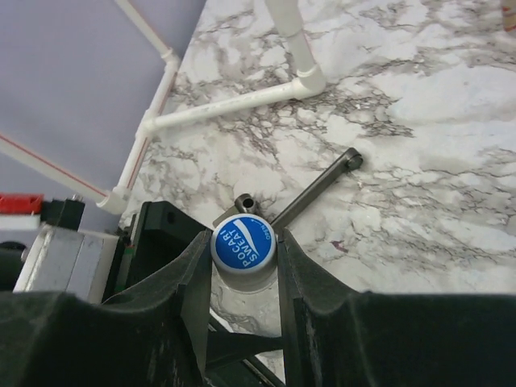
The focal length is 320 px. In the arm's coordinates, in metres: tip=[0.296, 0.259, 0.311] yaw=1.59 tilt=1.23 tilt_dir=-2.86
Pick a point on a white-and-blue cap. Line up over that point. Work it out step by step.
White-and-blue cap: pixel (243, 239)
Going straight down, the gripper lands at: (248, 237)
Offset right in the picture ≈ 0.007 m
Offset up in the picture ≈ -0.003 m
Picture right, in the arm's axes = (cos(yaw), sin(yaw)) = (cos(1.59), sin(1.59)) = (-0.019, 1.000)
Picture up, in the arm's axes = (-sin(yaw), cos(yaw)) = (-1.000, -0.019)
Move = offset right × picture right + offset up × picture up = 0.007 × (-0.019, 1.000) + (-0.003) × (-1.000, -0.019) = (0.003, 0.007) m
Target = tip + move = (0.296, 0.259) + (0.003, 0.007) = (0.299, 0.266) m
Length of the move = √(0.003² + 0.007²) = 0.008 m
Already lined up (within 0.02 m)? 0.008 < 0.02, so yes
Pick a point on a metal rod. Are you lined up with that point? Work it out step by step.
Metal rod: pixel (316, 192)
Going straight down, the gripper lands at: (248, 237)
Offset right in the picture ≈ -0.098 m, ignoring height (the point only appears right of the landing spot because of the viewpoint)
Offset up in the picture ≈ 0.104 m
Picture right, in the arm's axes = (cos(yaw), sin(yaw)) = (cos(1.59), sin(1.59)) = (-0.019, 1.000)
Picture up, in the arm's axes = (-sin(yaw), cos(yaw)) = (-1.000, -0.019)
Move = offset right × picture right + offset up × picture up = -0.098 × (-0.019, 1.000) + 0.104 × (-1.000, -0.019) = (-0.102, -0.100) m
Target = tip + move = (0.296, 0.259) + (-0.102, -0.100) = (0.194, 0.159) m
Length of the move = √((-0.102)² + (-0.100)²) = 0.143 m
Lined up (within 0.02 m)? 0.143 ≥ 0.02, so no
